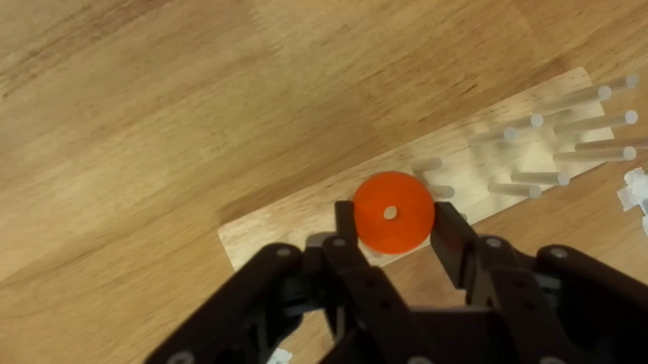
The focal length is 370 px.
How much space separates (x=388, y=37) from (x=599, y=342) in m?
0.167

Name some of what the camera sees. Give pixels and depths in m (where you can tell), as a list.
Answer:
- flat orange ring (399, 232)
- pale wooden platform (283, 222): 0.189 m

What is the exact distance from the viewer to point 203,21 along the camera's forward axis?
19.7 centimetres

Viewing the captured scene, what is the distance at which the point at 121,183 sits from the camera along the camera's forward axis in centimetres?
19.4

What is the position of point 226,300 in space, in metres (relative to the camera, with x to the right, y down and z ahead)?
(-0.026, 0.030, 0.096)

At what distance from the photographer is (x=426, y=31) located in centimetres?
20.8

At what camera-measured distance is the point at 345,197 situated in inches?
7.58

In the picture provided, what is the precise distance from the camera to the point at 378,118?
206mm

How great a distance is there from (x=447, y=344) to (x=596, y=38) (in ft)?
0.729

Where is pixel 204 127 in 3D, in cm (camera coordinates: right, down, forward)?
(-6.5, -3.0, 19.7)

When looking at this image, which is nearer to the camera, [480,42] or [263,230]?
[263,230]

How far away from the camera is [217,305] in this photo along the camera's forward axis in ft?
0.310

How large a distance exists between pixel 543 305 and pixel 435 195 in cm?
11.0

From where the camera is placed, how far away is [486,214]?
0.662 ft

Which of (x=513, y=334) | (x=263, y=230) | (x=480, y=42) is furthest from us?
(x=480, y=42)

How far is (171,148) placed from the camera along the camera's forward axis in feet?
0.643

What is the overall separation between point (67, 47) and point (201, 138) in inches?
3.20

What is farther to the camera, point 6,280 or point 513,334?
point 6,280
